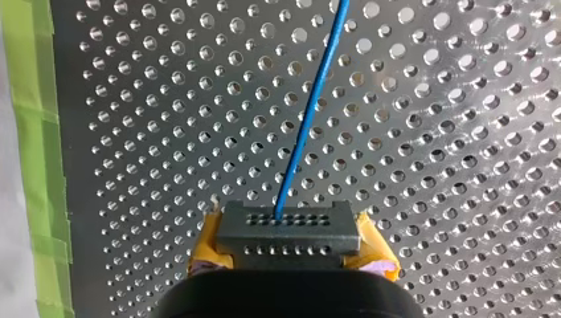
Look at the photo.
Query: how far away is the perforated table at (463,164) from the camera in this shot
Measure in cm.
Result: It's about 26.2 centimetres away.
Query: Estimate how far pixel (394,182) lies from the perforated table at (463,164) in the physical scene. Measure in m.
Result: Around 0.045 metres.
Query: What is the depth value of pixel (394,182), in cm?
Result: Roughly 27.7 centimetres from the viewpoint.
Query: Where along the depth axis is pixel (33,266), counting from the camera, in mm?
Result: It's 398 millimetres away.
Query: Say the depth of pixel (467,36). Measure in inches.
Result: I'd estimate 9.0 inches.
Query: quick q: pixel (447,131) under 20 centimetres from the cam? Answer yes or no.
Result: No.
